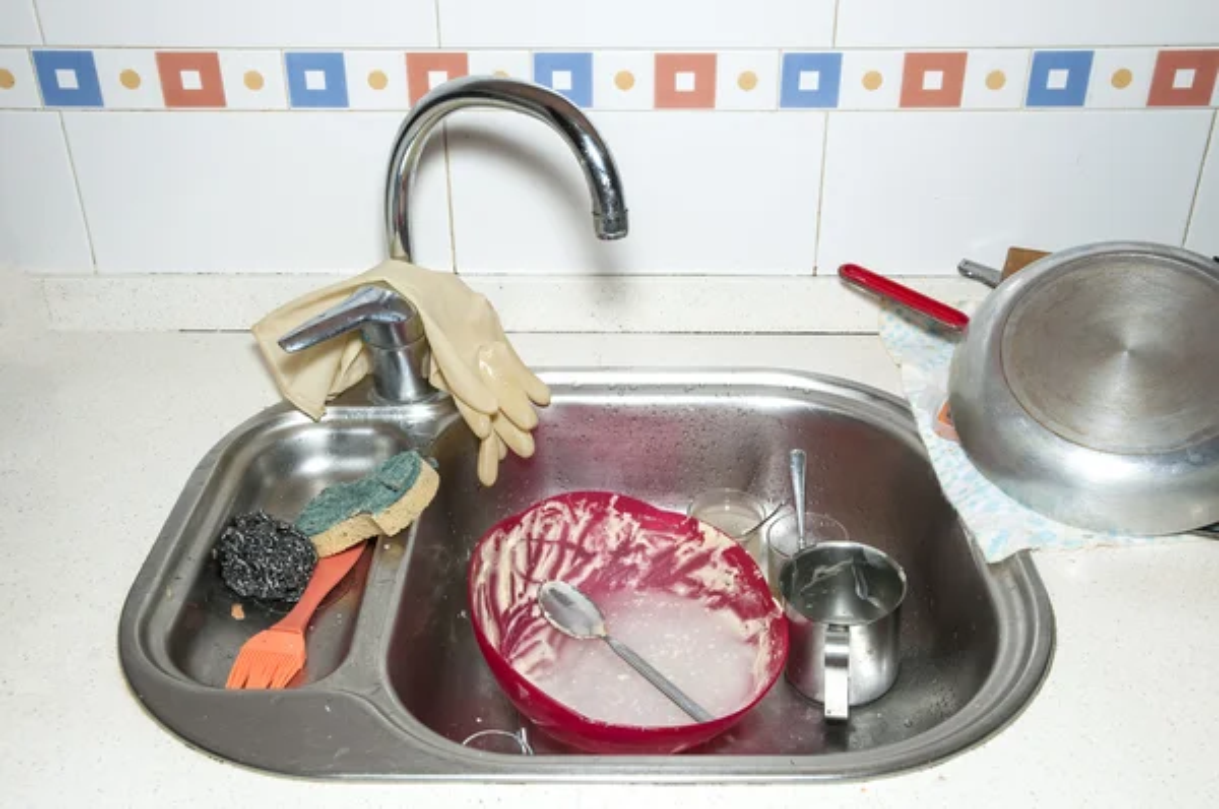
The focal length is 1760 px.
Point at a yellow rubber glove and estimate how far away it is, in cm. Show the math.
Pixel: (452, 356)
Opposite edges: (267, 316), (549, 393)
Apparent size = √((549 − 267)² + (393 − 316)²) = 292 px
True size ≈ 24.6 cm
Distance = focal length × true size / apparent size = 1760 × 24.6 / 292 = 148.3 cm
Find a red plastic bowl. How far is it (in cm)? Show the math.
Pixel: (602, 570)
Opposite edges: (468, 582), (785, 627)
Apparent size = √((785 − 468)² + (627 − 582)²) = 320 px
True size ≈ 26.2 cm
Distance = focal length × true size / apparent size = 1760 × 26.2 / 320 = 144.1 cm
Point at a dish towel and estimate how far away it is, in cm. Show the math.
Pixel: (957, 468)
Opposite edges: (880, 314), (1055, 549)
Apparent size = √((1055 − 880)² + (549 − 314)²) = 293 px
True size ≈ 23.3 cm
Distance = focal length × true size / apparent size = 1760 × 23.3 / 293 = 140.0 cm
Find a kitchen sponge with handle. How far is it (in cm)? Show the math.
Pixel: (370, 505)
Opposite edges: (305, 535), (435, 472)
Apparent size = √((435 − 305)² + (535 − 472)²) = 144 px
True size ≈ 11.4 cm
Distance = focal length × true size / apparent size = 1760 × 11.4 / 144 = 139.3 cm
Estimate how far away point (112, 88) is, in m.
1.538
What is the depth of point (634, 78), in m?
1.524
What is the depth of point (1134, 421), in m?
1.333
